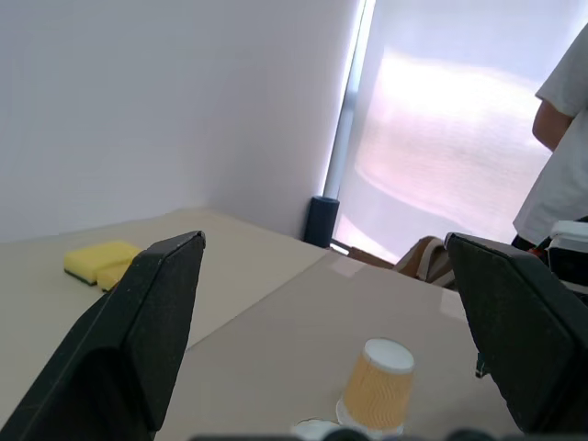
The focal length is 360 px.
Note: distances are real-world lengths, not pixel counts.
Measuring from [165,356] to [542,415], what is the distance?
0.072 metres

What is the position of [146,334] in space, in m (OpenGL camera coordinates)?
(-0.027, -0.020, -0.065)

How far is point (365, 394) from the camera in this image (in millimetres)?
345

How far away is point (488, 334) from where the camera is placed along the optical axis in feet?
0.262

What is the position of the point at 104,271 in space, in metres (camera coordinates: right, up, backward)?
(-0.273, -0.071, -0.515)

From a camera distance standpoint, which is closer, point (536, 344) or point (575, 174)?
point (536, 344)

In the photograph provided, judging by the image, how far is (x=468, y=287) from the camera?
8.9 cm

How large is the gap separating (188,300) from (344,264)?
76.0 centimetres

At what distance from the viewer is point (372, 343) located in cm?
36.9

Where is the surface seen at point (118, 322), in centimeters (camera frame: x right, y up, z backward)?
(-3.0, -1.7, -6.1)

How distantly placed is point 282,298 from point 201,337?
17.8cm

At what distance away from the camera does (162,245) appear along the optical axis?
84 millimetres

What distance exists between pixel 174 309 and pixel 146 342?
1.4 centimetres

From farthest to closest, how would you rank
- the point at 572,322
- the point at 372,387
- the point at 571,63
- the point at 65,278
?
the point at 571,63 > the point at 65,278 > the point at 372,387 > the point at 572,322

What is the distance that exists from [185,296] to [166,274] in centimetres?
1.3

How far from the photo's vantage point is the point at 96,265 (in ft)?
1.733

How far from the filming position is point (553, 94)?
0.916m

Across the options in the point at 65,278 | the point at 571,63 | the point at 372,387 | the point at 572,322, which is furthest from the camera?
the point at 571,63

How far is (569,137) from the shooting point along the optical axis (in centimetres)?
91.0

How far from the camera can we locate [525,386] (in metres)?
0.068

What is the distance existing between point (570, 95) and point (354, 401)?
3.173 ft

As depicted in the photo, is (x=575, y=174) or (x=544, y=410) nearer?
(x=544, y=410)
